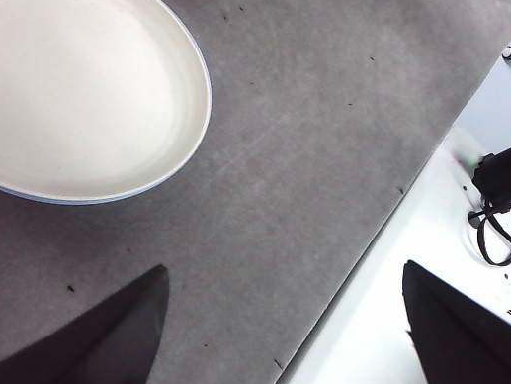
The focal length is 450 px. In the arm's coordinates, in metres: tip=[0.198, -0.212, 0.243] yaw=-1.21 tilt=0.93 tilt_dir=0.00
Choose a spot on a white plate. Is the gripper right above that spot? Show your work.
White plate: pixel (87, 98)
Spot straight below the gripper: (147, 354)
Error right in the picture: about -0.072 m
Error up in the picture: about 0.169 m
Picture right, in the arm's axes = (cos(yaw), sin(yaw)) = (cos(-1.21), sin(-1.21)) = (0.353, -0.936)
Picture up, in the arm's axes = (-sin(yaw), cos(yaw)) = (0.936, 0.353)
Move = error right * picture right + error up * picture up = -0.072 * (0.353, -0.936) + 0.169 * (0.936, 0.353) = (0.133, 0.127) m
Target = tip + move = (0.198, -0.212) + (0.133, 0.127) = (0.331, -0.085) m
Length of the move = sqrt(0.133^2 + 0.127^2) = 0.184 m
Lined up (within 0.02 m)? 0.184 >= 0.02, so no
